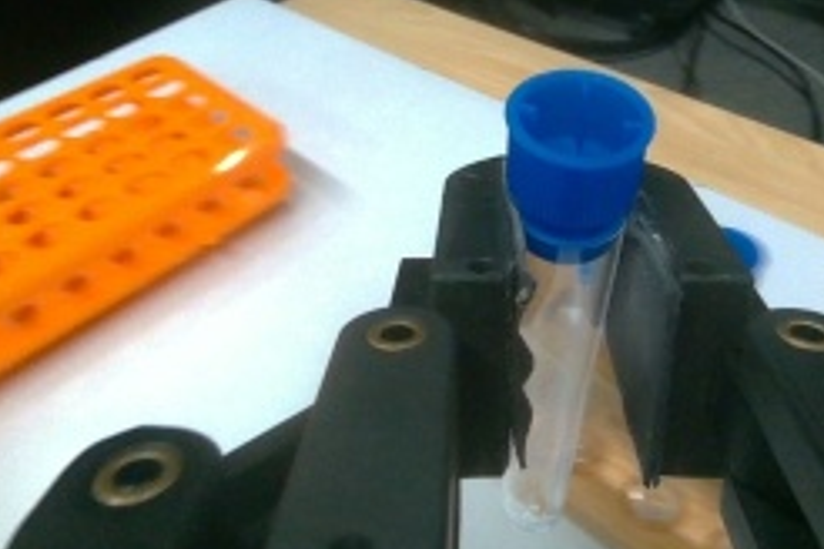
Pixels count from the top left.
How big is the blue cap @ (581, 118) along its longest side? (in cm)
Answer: about 1.9 centimetres
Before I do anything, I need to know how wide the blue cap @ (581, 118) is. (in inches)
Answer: about 0.5 inches
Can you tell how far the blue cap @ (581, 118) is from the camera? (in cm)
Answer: about 7.1 centimetres
